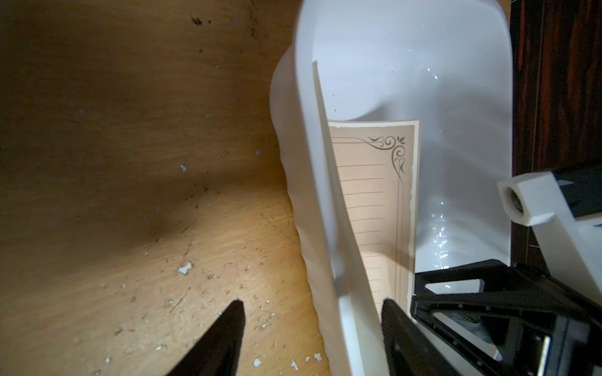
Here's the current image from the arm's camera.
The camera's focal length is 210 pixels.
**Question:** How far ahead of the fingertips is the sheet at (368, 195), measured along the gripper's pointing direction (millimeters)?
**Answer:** 115

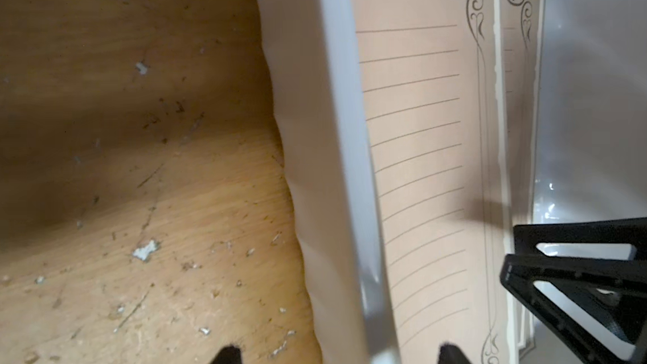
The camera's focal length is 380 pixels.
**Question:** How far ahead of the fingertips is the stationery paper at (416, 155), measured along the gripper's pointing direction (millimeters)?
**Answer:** 110

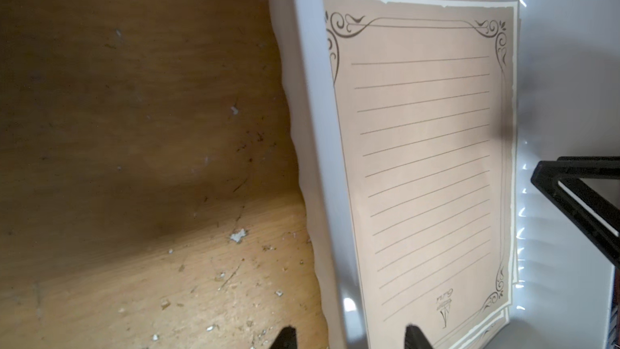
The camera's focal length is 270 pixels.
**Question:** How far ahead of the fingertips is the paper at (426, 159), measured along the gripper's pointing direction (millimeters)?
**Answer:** 109

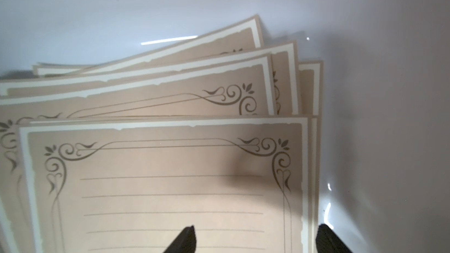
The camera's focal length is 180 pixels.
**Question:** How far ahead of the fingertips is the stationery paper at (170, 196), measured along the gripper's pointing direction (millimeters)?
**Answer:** 30

